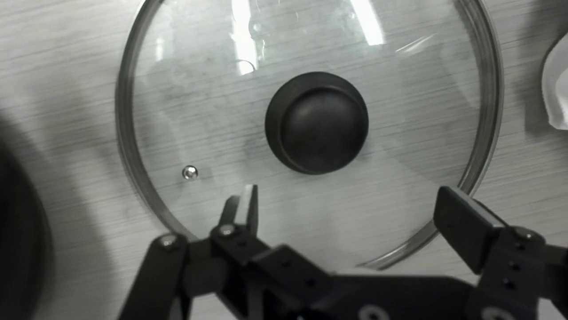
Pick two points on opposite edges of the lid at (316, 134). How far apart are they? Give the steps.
True size ≈ 25.6 cm
Edge pixels: (118, 134), (497, 134)
Size in pixels = 497 - 118 = 379 px
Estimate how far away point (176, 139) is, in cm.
22.2
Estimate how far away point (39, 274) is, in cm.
23.2
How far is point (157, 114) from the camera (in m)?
0.217
